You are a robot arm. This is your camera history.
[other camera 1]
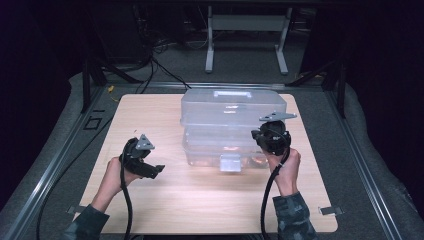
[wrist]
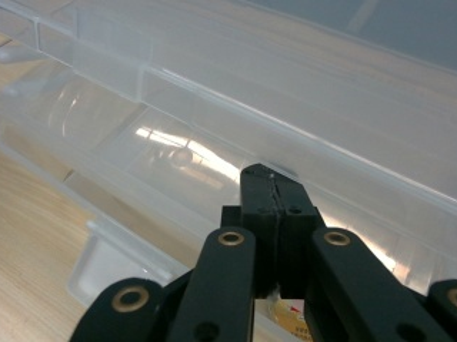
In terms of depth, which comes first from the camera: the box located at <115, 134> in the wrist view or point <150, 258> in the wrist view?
Point <150, 258> in the wrist view.
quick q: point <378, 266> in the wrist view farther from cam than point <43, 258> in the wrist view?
No.
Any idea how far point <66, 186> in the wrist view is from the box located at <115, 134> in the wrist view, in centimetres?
~7.5cm.
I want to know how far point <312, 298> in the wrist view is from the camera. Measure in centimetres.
~7.9cm.
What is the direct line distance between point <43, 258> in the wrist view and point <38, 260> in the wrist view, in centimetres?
~0.3cm.
